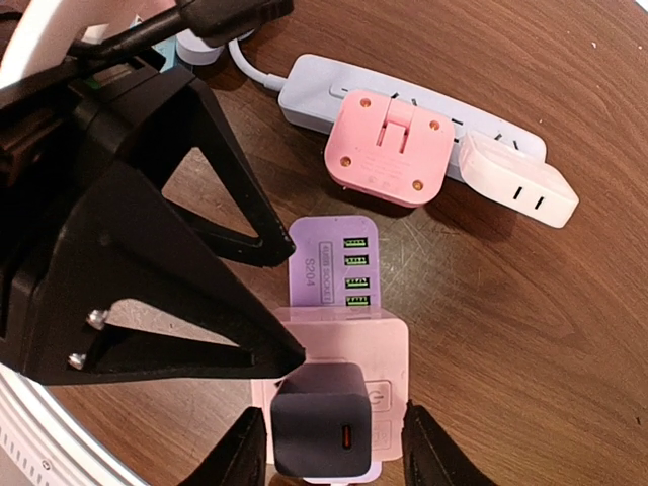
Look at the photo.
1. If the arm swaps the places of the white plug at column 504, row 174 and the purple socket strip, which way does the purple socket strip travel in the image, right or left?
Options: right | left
right
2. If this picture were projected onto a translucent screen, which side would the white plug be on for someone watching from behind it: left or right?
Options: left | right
left
